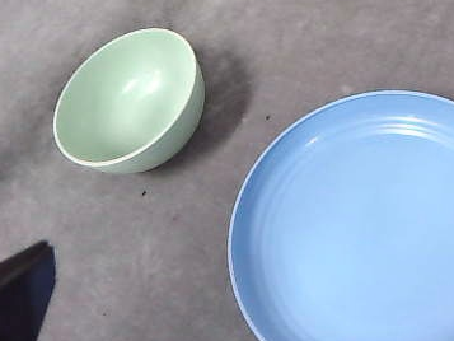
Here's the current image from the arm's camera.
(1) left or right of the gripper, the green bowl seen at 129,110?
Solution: From what I can see, left.
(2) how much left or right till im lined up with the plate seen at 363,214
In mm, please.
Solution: From here, 66 mm right.
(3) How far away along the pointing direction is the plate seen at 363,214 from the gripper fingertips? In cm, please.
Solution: 23.4 cm.
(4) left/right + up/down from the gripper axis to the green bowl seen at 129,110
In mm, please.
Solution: It's 127 mm left and 114 mm down in the gripper's frame.
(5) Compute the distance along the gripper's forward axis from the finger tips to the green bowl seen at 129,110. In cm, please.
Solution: Something like 40.2 cm.
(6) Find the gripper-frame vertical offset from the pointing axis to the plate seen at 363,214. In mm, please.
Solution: For the arm to point straight at the plate seen at 363,214, its up/down shift in gripper coordinates is 128 mm down.
